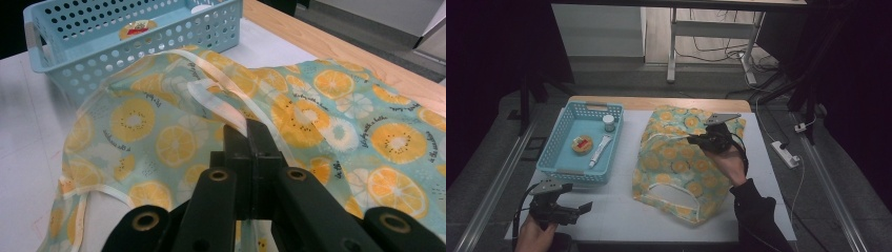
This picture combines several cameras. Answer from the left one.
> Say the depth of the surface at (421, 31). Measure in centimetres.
124.0 cm
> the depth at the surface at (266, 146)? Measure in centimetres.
8.6 cm
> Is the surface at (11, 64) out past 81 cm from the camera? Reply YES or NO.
NO
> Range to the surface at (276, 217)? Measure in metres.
0.077 m
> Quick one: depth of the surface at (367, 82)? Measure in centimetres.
29.9 cm
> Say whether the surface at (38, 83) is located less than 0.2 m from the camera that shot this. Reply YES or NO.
NO
